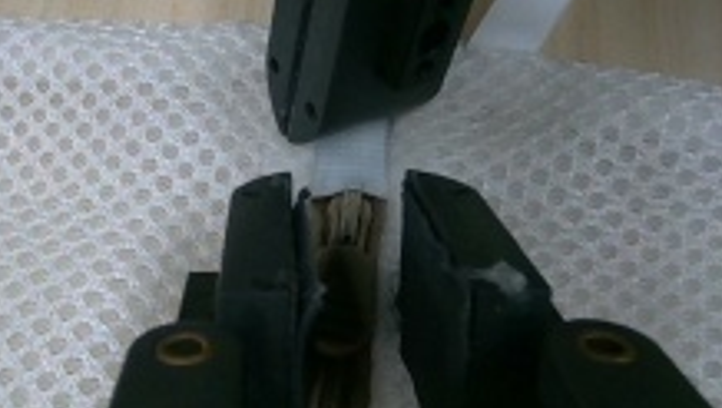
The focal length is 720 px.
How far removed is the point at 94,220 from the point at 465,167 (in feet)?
0.20

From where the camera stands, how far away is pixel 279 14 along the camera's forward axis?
0.351 ft

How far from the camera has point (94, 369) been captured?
0.341ft

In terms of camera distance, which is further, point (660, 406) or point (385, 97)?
point (385, 97)

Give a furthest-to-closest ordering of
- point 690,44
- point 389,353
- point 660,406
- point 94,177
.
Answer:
1. point 690,44
2. point 94,177
3. point 389,353
4. point 660,406

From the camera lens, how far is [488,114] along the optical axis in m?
0.12

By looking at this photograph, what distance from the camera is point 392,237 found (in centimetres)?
10.4

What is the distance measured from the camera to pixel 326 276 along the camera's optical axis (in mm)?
99

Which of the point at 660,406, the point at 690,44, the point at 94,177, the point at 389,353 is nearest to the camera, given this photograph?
the point at 660,406

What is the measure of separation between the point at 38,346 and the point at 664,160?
103 millimetres

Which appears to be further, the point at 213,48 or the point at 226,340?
the point at 213,48

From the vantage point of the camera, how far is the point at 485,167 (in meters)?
0.12

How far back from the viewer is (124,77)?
4.87 inches

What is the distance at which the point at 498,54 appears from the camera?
12.8 cm

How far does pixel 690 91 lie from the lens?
0.400ft

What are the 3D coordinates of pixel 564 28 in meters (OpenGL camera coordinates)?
(0.038, 0.033, -0.140)

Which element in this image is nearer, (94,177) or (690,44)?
(94,177)

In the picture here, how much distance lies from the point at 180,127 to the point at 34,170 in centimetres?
2.6

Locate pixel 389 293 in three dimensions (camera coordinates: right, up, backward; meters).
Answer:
(0.004, -0.012, -0.101)

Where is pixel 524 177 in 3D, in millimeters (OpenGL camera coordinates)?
(26, 4, -120)

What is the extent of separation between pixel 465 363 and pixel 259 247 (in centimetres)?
2.4

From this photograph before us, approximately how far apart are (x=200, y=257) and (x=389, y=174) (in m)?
0.03

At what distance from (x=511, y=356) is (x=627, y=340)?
1.0 centimetres
